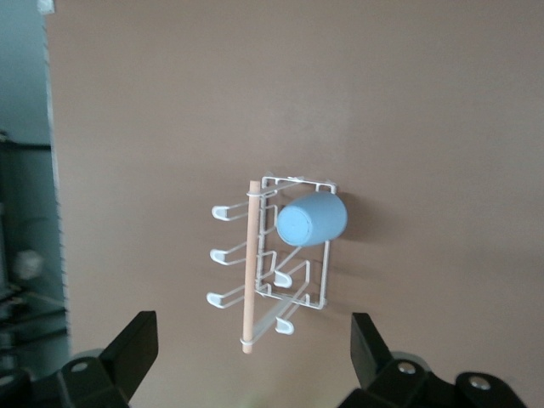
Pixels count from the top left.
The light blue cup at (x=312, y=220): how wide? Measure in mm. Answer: approximately 69 mm
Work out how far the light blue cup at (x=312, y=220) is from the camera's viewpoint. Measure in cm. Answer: approximately 42.1 cm
